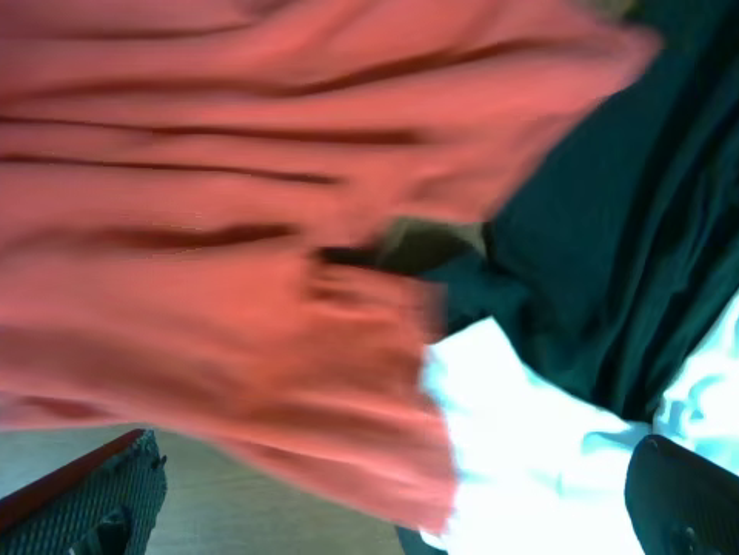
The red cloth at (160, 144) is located 284 mm from the end effector's fingertips.
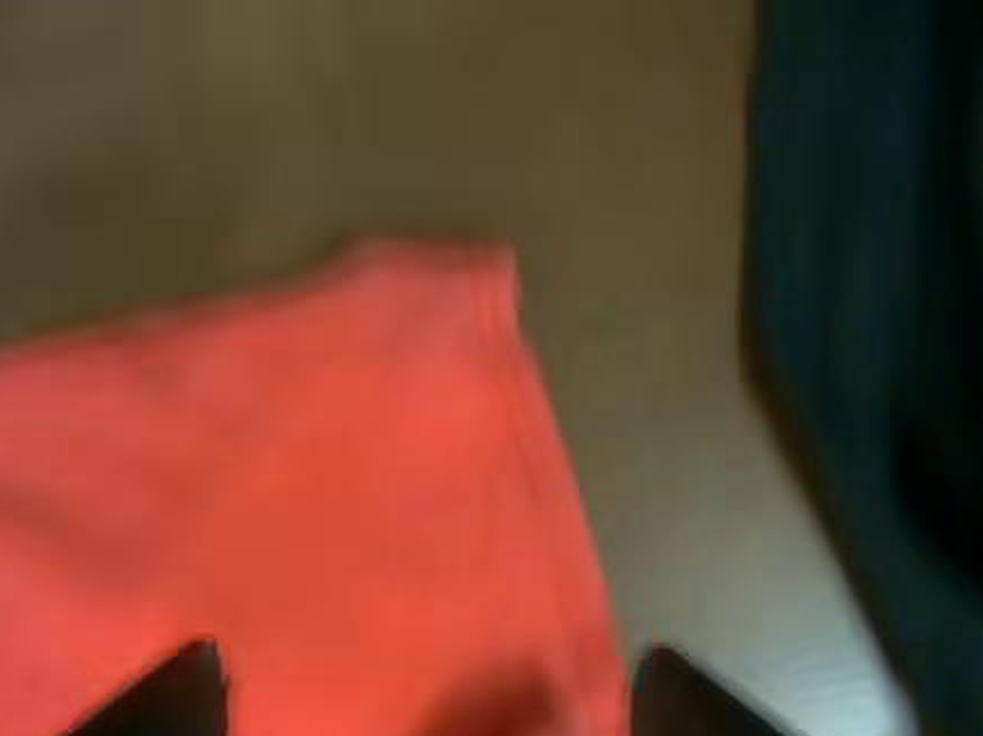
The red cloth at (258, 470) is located 174 mm from the end effector's fingertips.
